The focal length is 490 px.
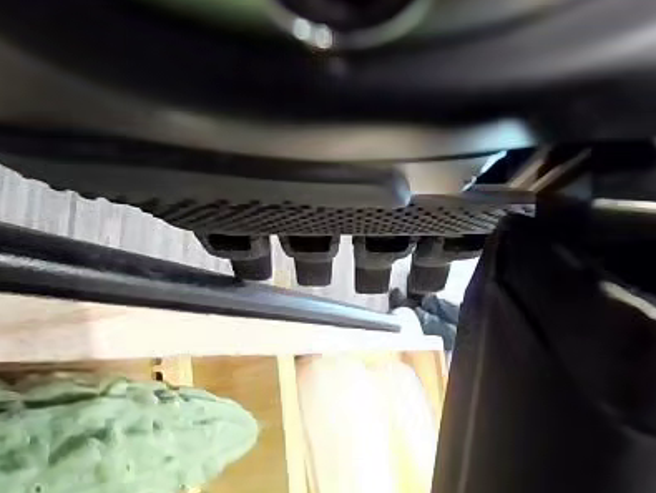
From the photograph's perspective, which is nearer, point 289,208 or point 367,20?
point 367,20

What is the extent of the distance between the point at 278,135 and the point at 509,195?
0.033 m

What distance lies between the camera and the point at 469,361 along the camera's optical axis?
2.57 inches

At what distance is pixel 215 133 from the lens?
0.055 m

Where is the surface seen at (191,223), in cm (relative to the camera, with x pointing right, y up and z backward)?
(-2.2, 0.3, -8.4)

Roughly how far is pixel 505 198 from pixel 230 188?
3.7 cm

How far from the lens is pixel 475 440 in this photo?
0.199 feet

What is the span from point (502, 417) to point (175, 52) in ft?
0.169

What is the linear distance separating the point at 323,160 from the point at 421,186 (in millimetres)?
15

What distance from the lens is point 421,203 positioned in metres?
0.072

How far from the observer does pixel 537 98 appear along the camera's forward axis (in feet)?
0.161

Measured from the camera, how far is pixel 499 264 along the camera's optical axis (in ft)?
0.205

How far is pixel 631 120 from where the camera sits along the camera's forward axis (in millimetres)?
50

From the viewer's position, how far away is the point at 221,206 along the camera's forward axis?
7.4cm

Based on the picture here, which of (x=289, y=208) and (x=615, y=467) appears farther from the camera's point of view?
(x=289, y=208)

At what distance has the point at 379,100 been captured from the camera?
0.050 metres

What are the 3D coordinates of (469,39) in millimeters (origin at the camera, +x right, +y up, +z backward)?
(12, 18, -46)

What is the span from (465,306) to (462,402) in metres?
0.014

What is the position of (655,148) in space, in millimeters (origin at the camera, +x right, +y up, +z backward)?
(35, 10, -53)
